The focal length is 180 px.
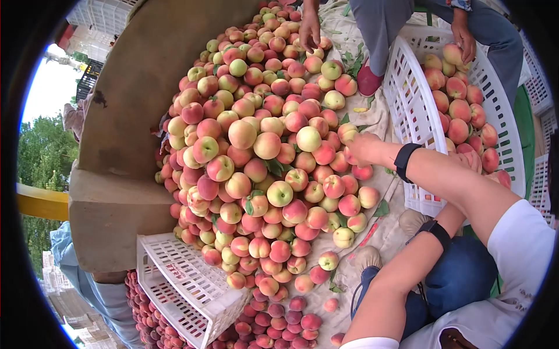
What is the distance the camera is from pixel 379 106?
0.548 metres

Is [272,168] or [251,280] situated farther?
[251,280]

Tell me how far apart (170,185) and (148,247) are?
0.994 feet

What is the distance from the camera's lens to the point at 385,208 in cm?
53.4

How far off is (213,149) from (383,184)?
1.770ft

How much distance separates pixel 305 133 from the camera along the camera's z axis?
19.19 inches

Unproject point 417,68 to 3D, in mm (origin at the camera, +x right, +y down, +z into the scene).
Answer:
(275, -229, 261)

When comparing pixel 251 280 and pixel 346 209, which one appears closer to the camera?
pixel 346 209

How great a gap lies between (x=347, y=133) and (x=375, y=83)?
0.250 m

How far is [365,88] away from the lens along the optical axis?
0.567 m

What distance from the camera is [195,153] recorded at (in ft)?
1.315

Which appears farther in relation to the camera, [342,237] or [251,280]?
[251,280]

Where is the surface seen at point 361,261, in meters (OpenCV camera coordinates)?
(0.244, 0.296, 0.524)

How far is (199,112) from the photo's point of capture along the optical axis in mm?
446

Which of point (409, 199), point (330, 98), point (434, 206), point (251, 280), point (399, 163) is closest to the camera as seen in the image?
point (399, 163)

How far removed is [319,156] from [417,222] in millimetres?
401

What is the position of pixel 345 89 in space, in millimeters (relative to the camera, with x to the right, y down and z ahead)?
(197, -305, 569)

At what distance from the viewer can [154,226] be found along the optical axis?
24.08 inches

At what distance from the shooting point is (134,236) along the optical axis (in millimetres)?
529

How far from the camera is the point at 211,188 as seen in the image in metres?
0.448

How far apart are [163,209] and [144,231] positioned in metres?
0.151

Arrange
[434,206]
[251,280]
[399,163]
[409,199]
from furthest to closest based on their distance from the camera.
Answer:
[251,280] → [409,199] → [434,206] → [399,163]

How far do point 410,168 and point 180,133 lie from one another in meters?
0.585
